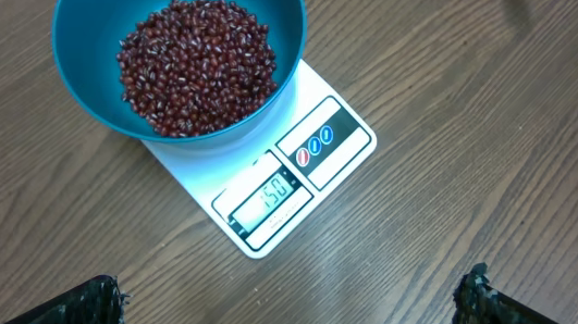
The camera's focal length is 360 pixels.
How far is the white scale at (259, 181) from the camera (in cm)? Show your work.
True size ≈ 15.2 cm
Edge pixels: (199, 204), (327, 84)
Apparent size = sqrt((327 - 199)^2 + (204 - 84)^2) = 175 px
Depth = focal length * true size / apparent size = 360 * 15.2 / 175 = 31.3 cm
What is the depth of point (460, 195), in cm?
31.9
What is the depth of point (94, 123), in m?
0.324
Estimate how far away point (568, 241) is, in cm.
31.3
